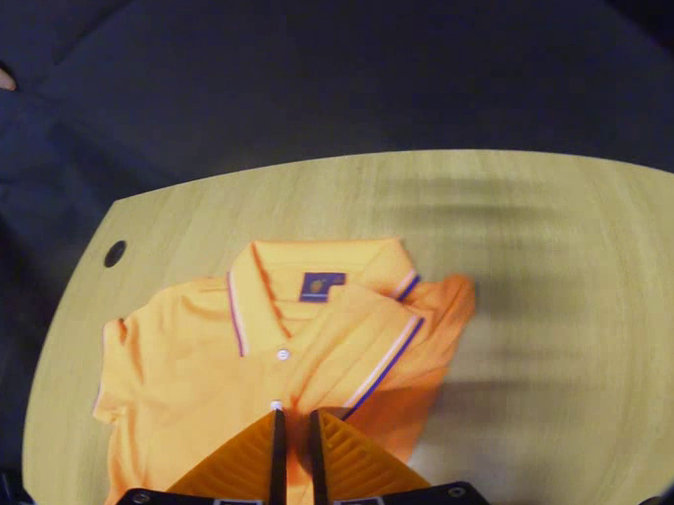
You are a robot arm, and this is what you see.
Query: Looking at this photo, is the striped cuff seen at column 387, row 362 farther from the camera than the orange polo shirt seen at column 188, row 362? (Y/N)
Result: N
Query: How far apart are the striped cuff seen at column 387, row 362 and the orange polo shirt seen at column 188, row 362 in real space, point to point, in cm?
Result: approx 18 cm
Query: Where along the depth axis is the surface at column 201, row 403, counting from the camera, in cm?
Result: 22 cm or so.
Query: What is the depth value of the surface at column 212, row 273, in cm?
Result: 31 cm or so.
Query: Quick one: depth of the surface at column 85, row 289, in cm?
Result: That's 36 cm.
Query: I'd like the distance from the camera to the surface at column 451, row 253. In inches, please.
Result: I'd say 10 in.
